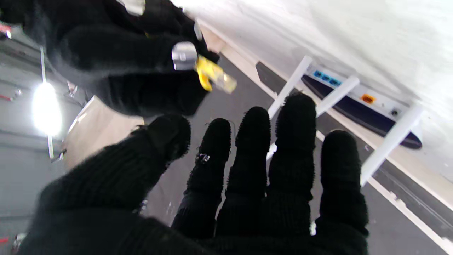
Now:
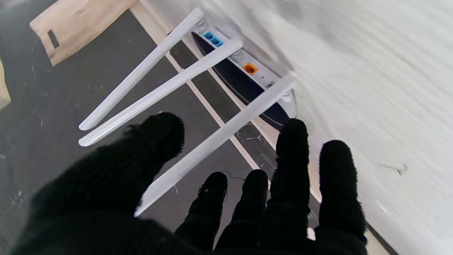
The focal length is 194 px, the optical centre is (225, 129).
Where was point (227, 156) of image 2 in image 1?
hidden
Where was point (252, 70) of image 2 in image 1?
[370, 99]
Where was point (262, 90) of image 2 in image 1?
[384, 115]
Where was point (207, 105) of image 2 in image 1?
hidden
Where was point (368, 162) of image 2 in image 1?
out of view
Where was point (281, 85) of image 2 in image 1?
[411, 115]
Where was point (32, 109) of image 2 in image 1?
hidden
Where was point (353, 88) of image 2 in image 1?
out of view
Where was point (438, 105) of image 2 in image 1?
out of view
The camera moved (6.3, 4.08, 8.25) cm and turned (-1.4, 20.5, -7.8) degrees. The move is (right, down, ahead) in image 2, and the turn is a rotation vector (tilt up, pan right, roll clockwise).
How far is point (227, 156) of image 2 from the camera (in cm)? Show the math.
Same point in image 1: hidden, so can't triangulate
Depth by eye ≈ 42.6 cm
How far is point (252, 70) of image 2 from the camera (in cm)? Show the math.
Same point in image 1: (370, 99)
Lens distortion: small
Without the rotation = (370, 99) rotated by (1.4, -20.5, 7.8) degrees = (284, 112)
Disparity in y = 112 − 70 = 42 px
Pixels from centre = 112 − 129 = -17 px
Depth = (focal length × move down − pixels from centre × move ahead) ÷ disparity = (194 × 4.08 − (-17) × 8.25) ÷ 42 = (791.52 − (-140.25)) ÷ 42 = 931.77 ÷ 42 = 22.2 cm
